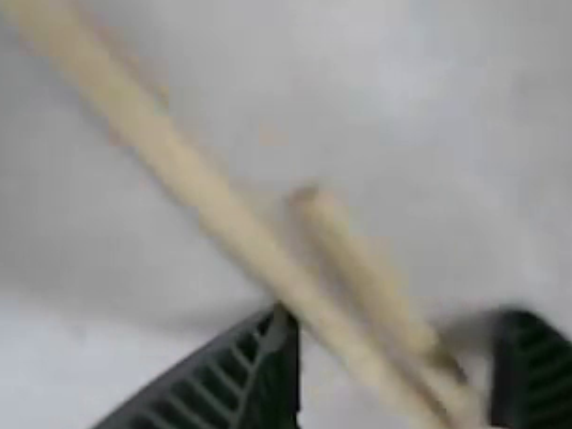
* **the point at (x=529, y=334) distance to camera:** 12.0 cm
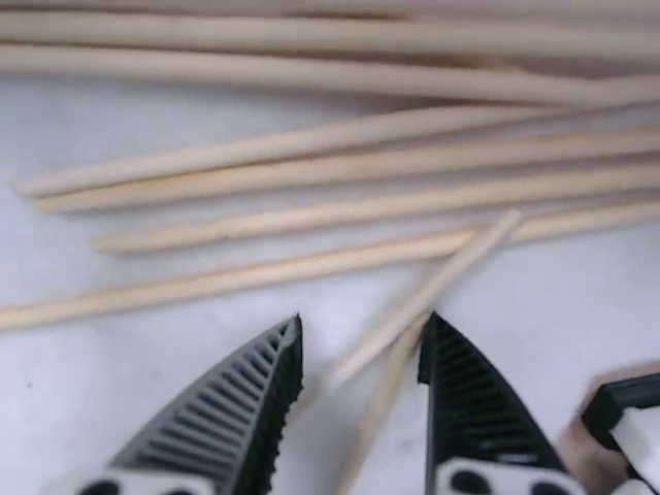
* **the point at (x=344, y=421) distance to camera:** 13.3 cm
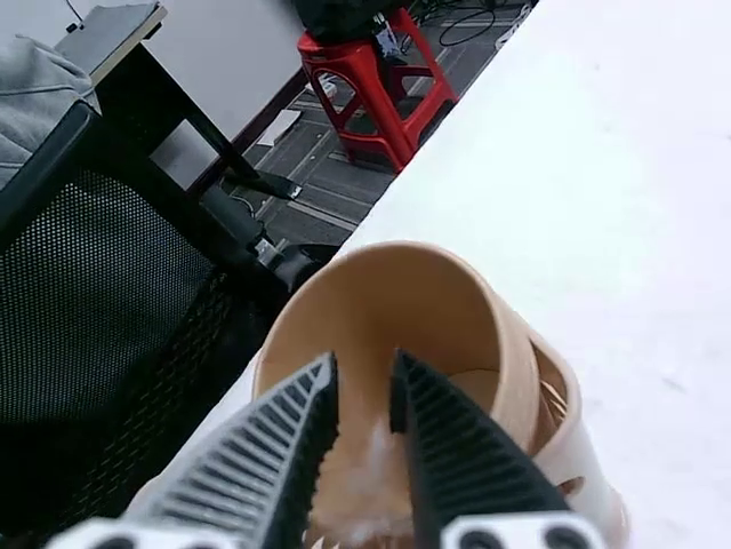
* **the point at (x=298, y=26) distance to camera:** 199.6 cm
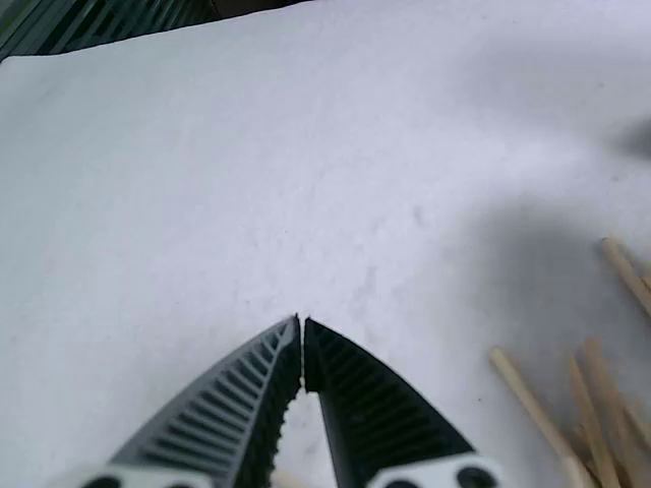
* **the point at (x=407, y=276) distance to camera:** 22.2 cm
